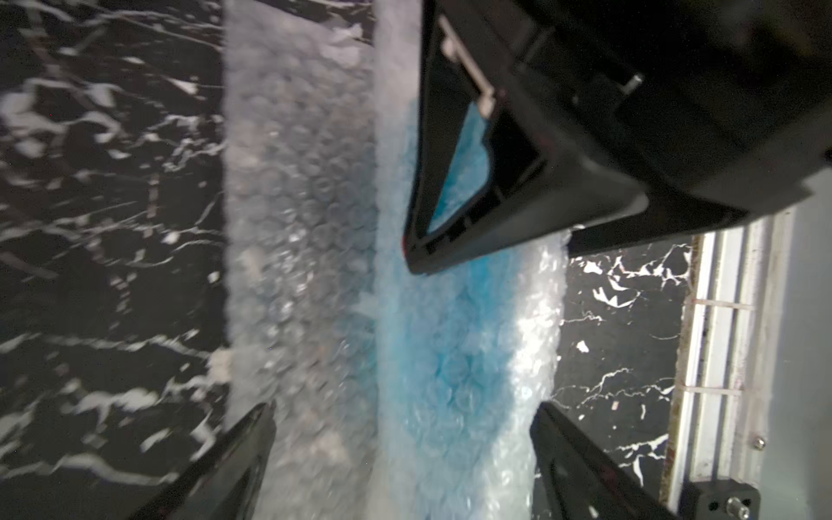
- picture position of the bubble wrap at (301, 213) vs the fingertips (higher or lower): higher
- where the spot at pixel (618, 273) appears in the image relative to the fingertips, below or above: above
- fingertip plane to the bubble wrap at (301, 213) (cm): 7
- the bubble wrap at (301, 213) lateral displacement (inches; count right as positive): -2
